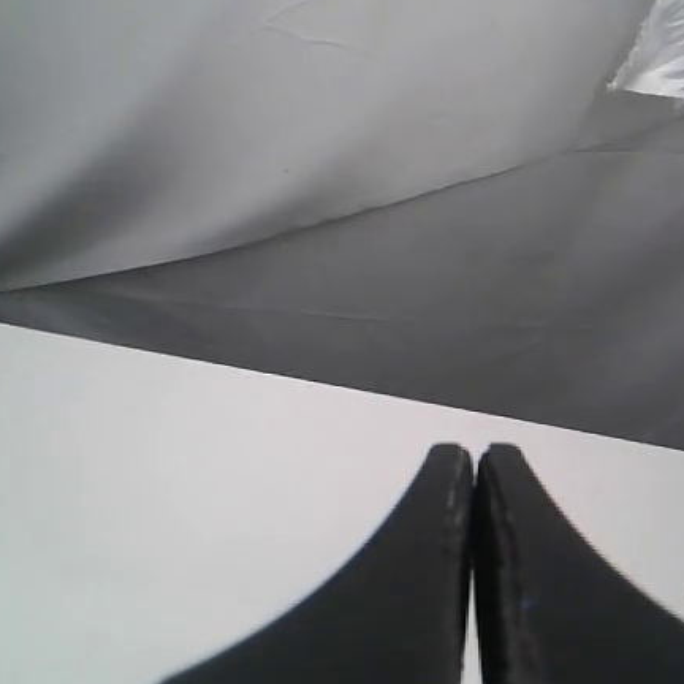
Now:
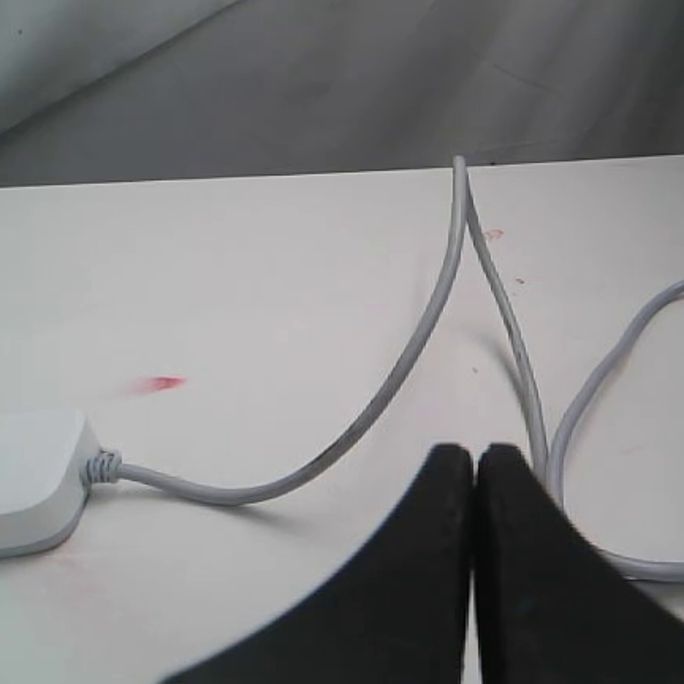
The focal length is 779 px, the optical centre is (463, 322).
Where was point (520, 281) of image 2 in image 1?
out of view
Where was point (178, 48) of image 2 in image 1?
[421, 205]
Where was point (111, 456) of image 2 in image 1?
out of view
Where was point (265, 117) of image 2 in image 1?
[487, 272]
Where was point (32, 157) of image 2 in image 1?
[274, 264]
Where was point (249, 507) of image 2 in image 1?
out of view
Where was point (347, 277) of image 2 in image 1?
hidden
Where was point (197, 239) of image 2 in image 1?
hidden
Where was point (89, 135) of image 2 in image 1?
[327, 257]
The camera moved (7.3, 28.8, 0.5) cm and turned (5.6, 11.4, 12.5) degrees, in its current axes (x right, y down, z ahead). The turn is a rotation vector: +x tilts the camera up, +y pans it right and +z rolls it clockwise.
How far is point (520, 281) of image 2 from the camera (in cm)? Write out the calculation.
Same point in image 1: out of view, so can't triangulate
Estimated depth ≈ 52.4 cm
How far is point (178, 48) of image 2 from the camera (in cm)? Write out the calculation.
Same point in image 1: (421, 205)
Lens distortion: small
With the camera's turn undone = (421, 205) rotated by (-5.6, -11.4, -12.5) degrees = (247, 308)
Shift in y = 308 - 48 = 260 px
Pixels from centre = 308 - 322 = -14 px
Depth = (focal length × move down - pixels from centre × move ahead) / shift = (779 × 28.8 - (-14) × 0.5) / 260 = (22435.2 - (-7)) / 260 = 22442.2 / 260 = 86.3 cm
